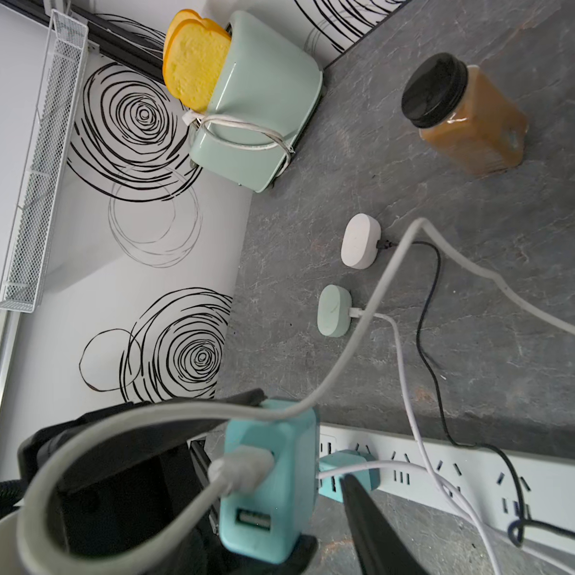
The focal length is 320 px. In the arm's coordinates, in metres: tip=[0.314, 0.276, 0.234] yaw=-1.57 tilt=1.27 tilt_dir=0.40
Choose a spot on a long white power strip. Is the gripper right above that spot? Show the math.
Long white power strip: at (572, 477)
Spot straight below the gripper: (531, 502)
Gap right in the image ≈ 0.025 m
Gap up in the image ≈ 0.010 m
Image right, in the arm's axes = (cos(yaw), sin(yaw)) = (cos(-1.57), sin(-1.57)) = (0.001, -1.000)
Image up, in the arm's axes = (-sin(yaw), cos(yaw)) = (1.000, 0.001)
Move = gap right * image right + gap up * image up = 0.025 * (0.001, -1.000) + 0.010 * (1.000, 0.001) = (0.010, -0.025) m
New position = tip + move = (0.314, 0.276) + (0.010, -0.025) = (0.324, 0.251) m
Length of the move = sqrt(0.010^2 + (-0.025)^2) = 0.027 m
Lined up (within 0.02 m)? 0.027 >= 0.02, so no
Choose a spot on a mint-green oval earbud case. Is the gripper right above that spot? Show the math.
Mint-green oval earbud case: at (335, 311)
Spot straight below the gripper: (531, 502)
Gap right in the image ≈ -0.144 m
Gap up in the image ≈ 0.191 m
Image right, in the arm's axes = (cos(yaw), sin(yaw)) = (cos(-1.57), sin(-1.57)) = (0.001, -1.000)
Image up, in the arm's axes = (-sin(yaw), cos(yaw)) = (1.000, 0.001)
Move = gap right * image right + gap up * image up = -0.144 * (0.001, -1.000) + 0.191 * (1.000, 0.001) = (0.191, 0.144) m
New position = tip + move = (0.314, 0.276) + (0.191, 0.144) = (0.505, 0.420) m
Length of the move = sqrt(0.191^2 + 0.144^2) = 0.239 m
Lined up (within 0.02 m)? 0.239 >= 0.02, so no
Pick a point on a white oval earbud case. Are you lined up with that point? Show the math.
White oval earbud case: at (361, 242)
Spot straight below the gripper: (531, 502)
Gap right in the image ≈ -0.087 m
Gap up in the image ≈ 0.250 m
Image right, in the arm's axes = (cos(yaw), sin(yaw)) = (cos(-1.57), sin(-1.57)) = (0.001, -1.000)
Image up, in the arm's axes = (-sin(yaw), cos(yaw)) = (1.000, 0.001)
Move = gap right * image right + gap up * image up = -0.087 * (0.001, -1.000) + 0.250 * (1.000, 0.001) = (0.250, 0.087) m
New position = tip + move = (0.314, 0.276) + (0.250, 0.087) = (0.564, 0.363) m
Length of the move = sqrt(0.250^2 + 0.087^2) = 0.265 m
Lined up (within 0.02 m)? 0.265 >= 0.02, so no
